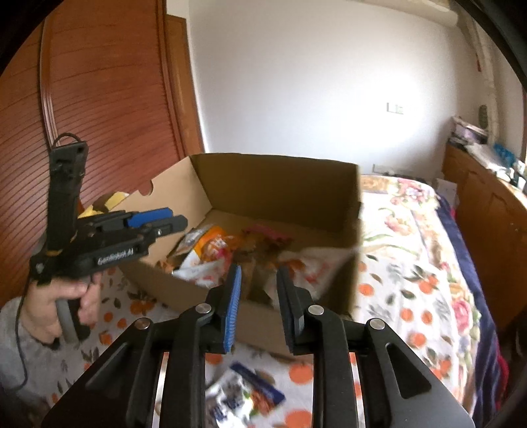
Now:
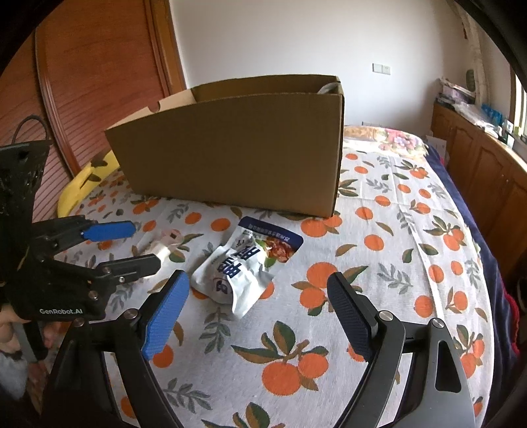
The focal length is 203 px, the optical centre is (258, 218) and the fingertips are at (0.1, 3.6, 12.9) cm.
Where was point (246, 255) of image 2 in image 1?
[233, 405]
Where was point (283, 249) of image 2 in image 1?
[266, 403]
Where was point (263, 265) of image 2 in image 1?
[248, 415]
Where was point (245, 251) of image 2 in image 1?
[233, 401]
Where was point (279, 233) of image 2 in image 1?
[264, 388]
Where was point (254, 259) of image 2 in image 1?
[239, 410]
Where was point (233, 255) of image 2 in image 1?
[222, 402]
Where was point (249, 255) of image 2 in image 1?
[236, 406]
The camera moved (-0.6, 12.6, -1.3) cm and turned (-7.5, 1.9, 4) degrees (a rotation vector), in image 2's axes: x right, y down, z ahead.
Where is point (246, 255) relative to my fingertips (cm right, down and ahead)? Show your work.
In image 1: (233, 405)
Lens distortion: too large to triangulate
Depth ≈ 15.8 cm
Right of the camera = (x − centre x) × depth / focal length = (246 − 258) × 15.8 / 203 = -0.9 cm
Down from the camera = (y − centre y) × depth / focal length = (255 − 218) × 15.8 / 203 = 2.9 cm
Offset = (right, down, depth) − fingertips = (-0.9, 2.9, 15.8) − (0.1, 3.6, 12.9) = (-1.0, -0.7, 2.9) cm
Between the fingers? no
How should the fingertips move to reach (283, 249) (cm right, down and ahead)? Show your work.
In image 1: (266, 403)
Lens distortion: too large to triangulate
Depth ≈ 16.1 cm
Right of the camera = (x − centre x) × depth / focal length = (283 − 258) × 16.1 / 203 = 2.0 cm
Down from the camera = (y − centre y) × depth / focal length = (249 − 218) × 16.1 / 203 = 2.5 cm
Offset = (right, down, depth) − fingertips = (2.0, 2.5, 16.1) − (0.1, 3.6, 12.9) = (1.9, -1.1, 3.2) cm
Between the fingers? no
